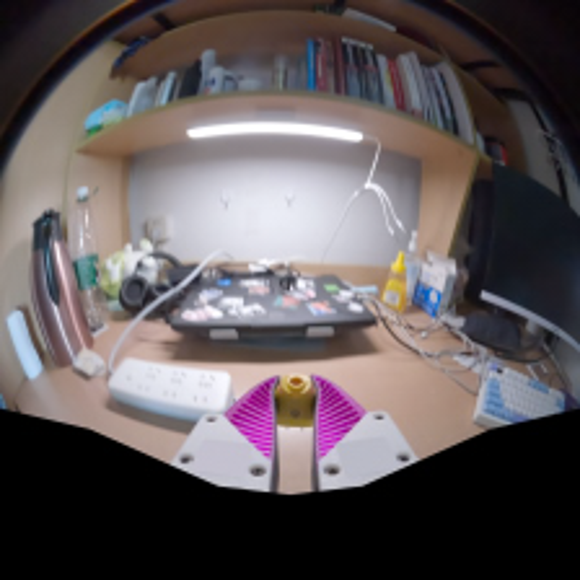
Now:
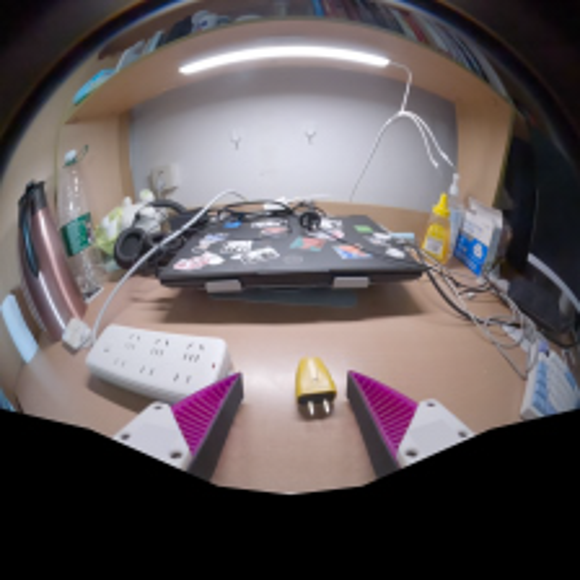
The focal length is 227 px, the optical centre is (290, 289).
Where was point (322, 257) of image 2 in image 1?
[298, 313]
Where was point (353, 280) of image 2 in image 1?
[322, 331]
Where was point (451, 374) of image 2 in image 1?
[401, 395]
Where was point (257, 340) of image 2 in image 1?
[250, 375]
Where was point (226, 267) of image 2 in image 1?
[226, 320]
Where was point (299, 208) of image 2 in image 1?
[278, 270]
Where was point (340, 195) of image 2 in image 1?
[313, 254]
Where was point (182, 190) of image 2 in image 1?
[175, 242]
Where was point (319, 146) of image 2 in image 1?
[297, 210]
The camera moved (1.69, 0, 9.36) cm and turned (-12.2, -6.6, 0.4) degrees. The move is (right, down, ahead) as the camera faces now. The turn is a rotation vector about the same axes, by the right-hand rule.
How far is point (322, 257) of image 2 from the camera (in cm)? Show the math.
In image 1: (298, 313)
Lens distortion: small
Corrected for the turn = (298, 313) rotated by (12.2, 6.6, -0.4) degrees = (325, 264)
Shift in y = 264 - 257 = 7 px, too small to triangulate
Depth ≈ 28.9 cm
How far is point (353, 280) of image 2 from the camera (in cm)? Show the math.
In image 1: (322, 331)
Lens distortion: small
Corrected for the turn = (322, 331) rotated by (12.2, 6.6, -0.4) degrees = (349, 282)
Shift in x = 349 - 353 = -4 px, too small to triangulate
Depth ≈ 26.7 cm
